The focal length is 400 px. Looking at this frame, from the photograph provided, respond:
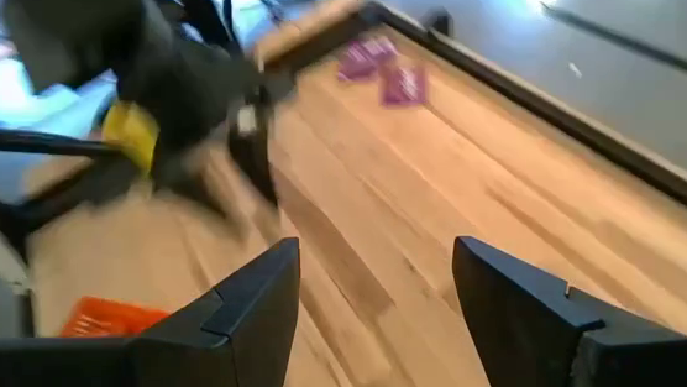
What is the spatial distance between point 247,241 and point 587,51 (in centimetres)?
212.8

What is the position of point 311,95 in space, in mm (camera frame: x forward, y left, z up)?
(698, 54, 170)

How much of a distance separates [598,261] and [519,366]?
430 mm

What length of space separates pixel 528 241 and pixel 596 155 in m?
0.155

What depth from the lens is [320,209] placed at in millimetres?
552

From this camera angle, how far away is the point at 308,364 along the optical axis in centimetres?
43.8

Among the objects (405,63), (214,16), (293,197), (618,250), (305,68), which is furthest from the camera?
(214,16)

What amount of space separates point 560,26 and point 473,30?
45.0 centimetres

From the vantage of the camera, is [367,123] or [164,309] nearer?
[164,309]

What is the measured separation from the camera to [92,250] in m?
0.605

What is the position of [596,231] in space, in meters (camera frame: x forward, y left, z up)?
(0.447, -0.284, -0.043)

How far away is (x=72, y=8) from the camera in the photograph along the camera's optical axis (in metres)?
0.199

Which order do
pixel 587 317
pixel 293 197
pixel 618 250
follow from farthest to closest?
pixel 293 197 > pixel 618 250 > pixel 587 317

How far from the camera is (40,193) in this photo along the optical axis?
682 millimetres

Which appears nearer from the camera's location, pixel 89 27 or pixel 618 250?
pixel 89 27

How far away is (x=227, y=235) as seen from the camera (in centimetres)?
56.4

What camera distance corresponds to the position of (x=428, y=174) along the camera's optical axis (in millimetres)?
544

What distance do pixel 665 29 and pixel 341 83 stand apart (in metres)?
2.145

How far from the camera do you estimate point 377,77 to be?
0.686 m

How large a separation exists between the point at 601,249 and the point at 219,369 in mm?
486

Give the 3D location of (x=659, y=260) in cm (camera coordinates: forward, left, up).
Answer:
(41.5, -33.1, -7.0)

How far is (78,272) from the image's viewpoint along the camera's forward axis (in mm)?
587

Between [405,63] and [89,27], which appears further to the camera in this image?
[405,63]
